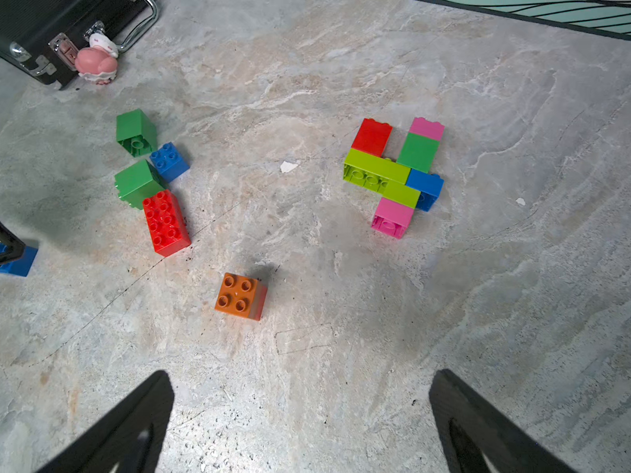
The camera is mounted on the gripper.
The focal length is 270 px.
If the dark green brick at (137, 181) should be pushed away from the orange square brick at (240, 295), do the fingers go on its right or left side in the camera image? -> Right
If the gripper must move toward the dark green brick at (137, 181), should it shift left or right in this view? -> Left
With the picture turned half a revolution, where would the gripper lie relative to the long red brick at (167, 222), left or right? -> Left
